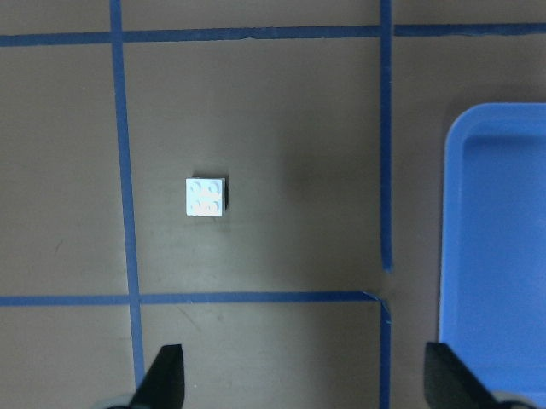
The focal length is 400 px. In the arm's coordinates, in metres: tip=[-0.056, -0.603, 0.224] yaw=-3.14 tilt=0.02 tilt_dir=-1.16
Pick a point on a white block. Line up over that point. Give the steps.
White block: at (206, 200)
Where the gripper would land: (291, 244)
Gap right in the image ≈ -0.076 m
Gap up in the image ≈ 0.045 m
Image right, in the arm's axes = (cos(yaw), sin(yaw)) = (cos(-3.14), sin(-3.14)) = (-1.000, -0.002)
Image up, in the arm's axes = (-sin(yaw), cos(yaw)) = (0.002, -1.000)
Move = gap right × image right + gap up × image up = -0.076 × (-1.000, -0.002) + 0.045 × (0.002, -1.000) = (0.076, -0.045) m
Target = tip + move = (-0.056, -0.603) + (0.076, -0.045) = (0.020, -0.648) m
Distance to move = √(0.076² + (-0.045)²) = 0.088 m
Already lined up (within 0.02 m)? 0.088 ≥ 0.02, so no
